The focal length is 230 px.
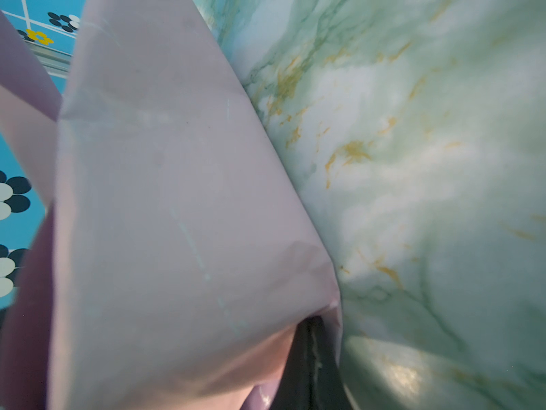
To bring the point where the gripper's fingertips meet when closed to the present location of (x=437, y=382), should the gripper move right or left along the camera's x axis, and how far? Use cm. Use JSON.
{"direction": "right", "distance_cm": 3.1}

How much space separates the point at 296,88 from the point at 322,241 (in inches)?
2.83

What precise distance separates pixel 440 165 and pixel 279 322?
2.77 inches

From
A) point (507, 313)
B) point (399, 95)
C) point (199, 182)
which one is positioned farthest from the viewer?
point (199, 182)

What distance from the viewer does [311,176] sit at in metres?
0.102

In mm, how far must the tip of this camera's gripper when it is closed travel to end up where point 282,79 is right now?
115

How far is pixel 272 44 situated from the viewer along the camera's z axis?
0.431 feet

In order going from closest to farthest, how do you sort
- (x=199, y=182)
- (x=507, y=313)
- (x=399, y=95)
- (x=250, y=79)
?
1. (x=507, y=313)
2. (x=399, y=95)
3. (x=199, y=182)
4. (x=250, y=79)

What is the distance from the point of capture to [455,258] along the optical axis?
54 millimetres

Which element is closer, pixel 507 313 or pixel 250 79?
pixel 507 313

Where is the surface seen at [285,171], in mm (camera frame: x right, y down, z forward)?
(8, -16, 119)

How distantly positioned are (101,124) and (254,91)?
0.302 ft

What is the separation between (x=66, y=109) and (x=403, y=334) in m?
0.121

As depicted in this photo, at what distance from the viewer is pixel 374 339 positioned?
0.245 feet

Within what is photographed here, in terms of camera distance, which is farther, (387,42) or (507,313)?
(387,42)

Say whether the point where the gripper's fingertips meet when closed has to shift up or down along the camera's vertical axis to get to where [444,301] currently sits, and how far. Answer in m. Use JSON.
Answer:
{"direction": "up", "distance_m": 0.023}

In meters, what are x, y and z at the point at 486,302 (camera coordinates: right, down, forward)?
(0.052, 0.023, 0.049)

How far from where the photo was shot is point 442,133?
5.7 centimetres

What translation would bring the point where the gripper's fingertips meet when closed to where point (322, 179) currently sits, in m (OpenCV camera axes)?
(0.008, -0.058, 0.001)

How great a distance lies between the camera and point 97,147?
77mm

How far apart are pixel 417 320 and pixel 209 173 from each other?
0.086 metres

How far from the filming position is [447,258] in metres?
0.056

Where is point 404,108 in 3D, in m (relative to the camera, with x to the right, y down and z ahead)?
(0.042, -0.029, 0.066)

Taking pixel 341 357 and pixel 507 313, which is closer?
pixel 507 313

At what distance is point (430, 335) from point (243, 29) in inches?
7.74

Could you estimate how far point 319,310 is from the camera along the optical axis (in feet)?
0.292

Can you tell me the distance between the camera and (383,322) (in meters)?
0.072
